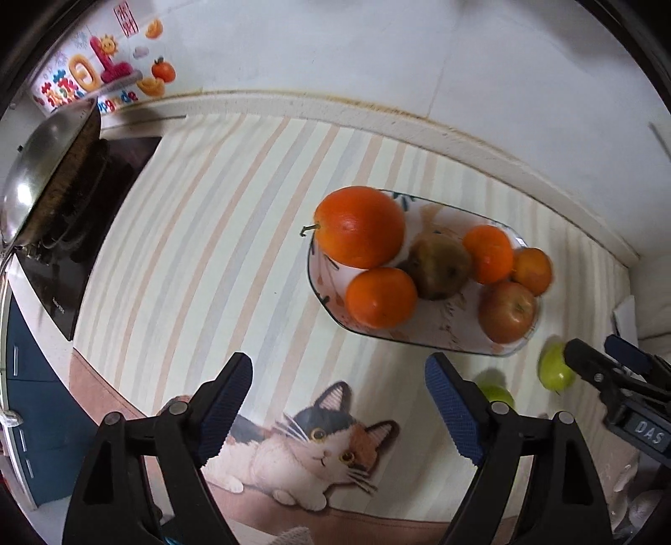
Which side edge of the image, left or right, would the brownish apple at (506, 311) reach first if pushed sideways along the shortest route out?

right

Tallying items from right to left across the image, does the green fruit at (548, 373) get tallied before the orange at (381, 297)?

yes

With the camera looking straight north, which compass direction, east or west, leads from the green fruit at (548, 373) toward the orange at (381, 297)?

west

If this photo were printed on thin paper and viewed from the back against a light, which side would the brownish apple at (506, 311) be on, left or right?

left

